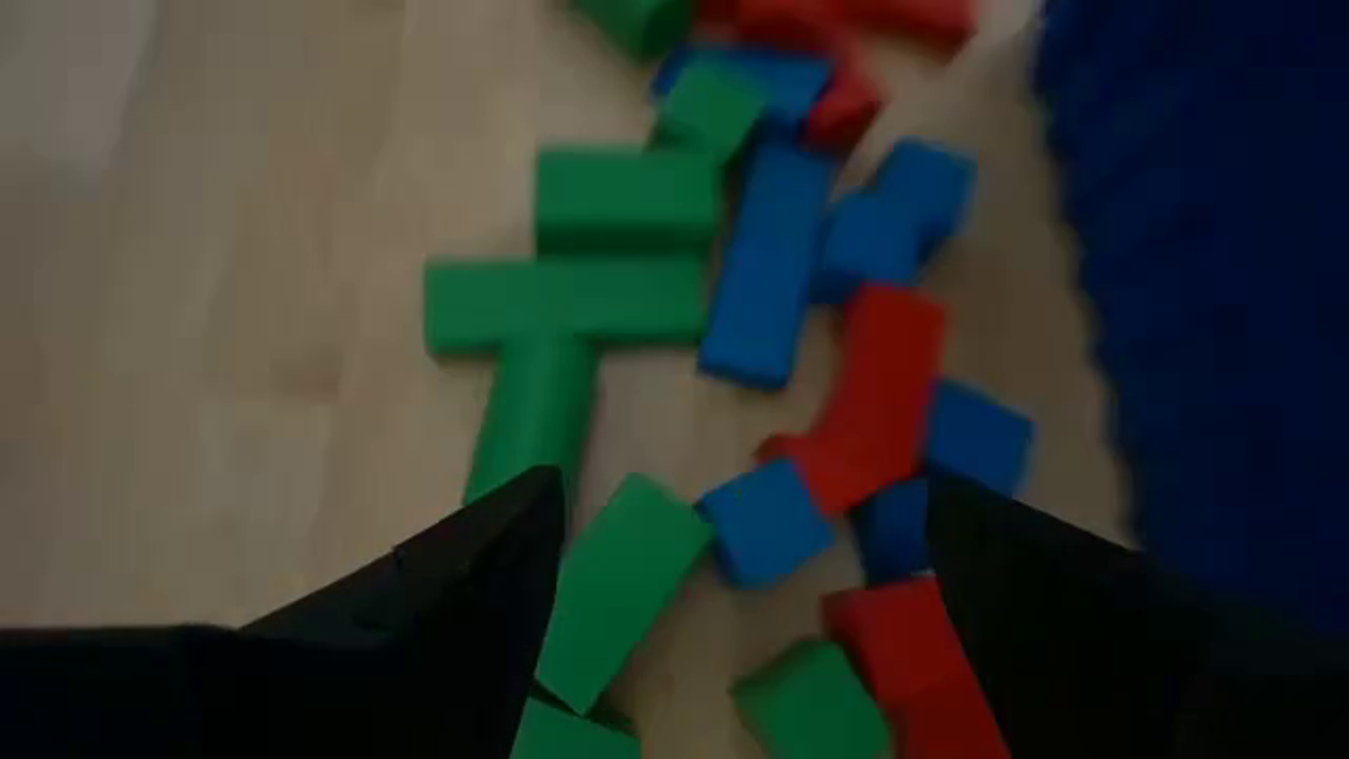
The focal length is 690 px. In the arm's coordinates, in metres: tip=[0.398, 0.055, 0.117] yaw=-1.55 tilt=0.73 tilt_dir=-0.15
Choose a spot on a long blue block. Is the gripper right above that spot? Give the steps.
Long blue block: at (981, 433)
Spot straight below the gripper: (670, 558)
Gap right in the image ≈ 0.105 m
Gap up in the image ≈ 0.043 m
Image right, in the arm's axes = (cos(yaw), sin(yaw)) = (cos(-1.55), sin(-1.55)) = (0.021, -1.000)
Image up, in the arm's axes = (-sin(yaw), cos(yaw)) = (1.000, 0.021)
Move = gap right × image right + gap up × image up = 0.105 × (0.021, -1.000) + 0.043 × (1.000, 0.021) = (0.045, -0.104) m
Target = tip + move = (0.398, 0.055) + (0.045, -0.104) = (0.443, -0.049) m
Distance to move = √(0.045² + (-0.104)²) = 0.113 m
Lined up (within 0.02 m)? 0.113 ≥ 0.02, so no
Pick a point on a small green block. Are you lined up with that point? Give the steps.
Small green block: at (635, 555)
Spot straight below the gripper: (670, 558)
Gap right in the image ≈ -0.010 m
Gap up in the image ≈ 0.001 m
Image right, in the arm's axes = (cos(yaw), sin(yaw)) = (cos(-1.55), sin(-1.55)) = (0.021, -1.000)
Image up, in the arm's axes = (-sin(yaw), cos(yaw)) = (1.000, 0.021)
Move = gap right × image right + gap up × image up = -0.010 × (0.021, -1.000) + 0.001 × (1.000, 0.021) = (0.001, 0.010) m
Target = tip + move = (0.398, 0.055) + (0.001, 0.010) = (0.399, 0.065) m
Distance to move = √(0.001² + 0.010²) = 0.010 m
Lined up (within 0.02 m)? 0.010 < 0.02, so yes
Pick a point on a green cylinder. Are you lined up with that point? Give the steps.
Green cylinder: at (536, 422)
Spot straight below the gripper: (670, 558)
Gap right in the image ≈ -0.040 m
Gap up in the image ≈ 0.039 m
Image right, in the arm's axes = (cos(yaw), sin(yaw)) = (cos(-1.55), sin(-1.55)) = (0.021, -1.000)
Image up, in the arm's axes = (-sin(yaw), cos(yaw)) = (1.000, 0.021)
Move = gap right × image right + gap up × image up = -0.040 × (0.021, -1.000) + 0.039 × (1.000, 0.021) = (0.038, 0.041) m
Target = tip + move = (0.398, 0.055) + (0.038, 0.041) = (0.436, 0.096) m
Distance to move = √(0.038² + 0.041²) = 0.056 m
Lined up (within 0.02 m)? 0.056 ≥ 0.02, so no
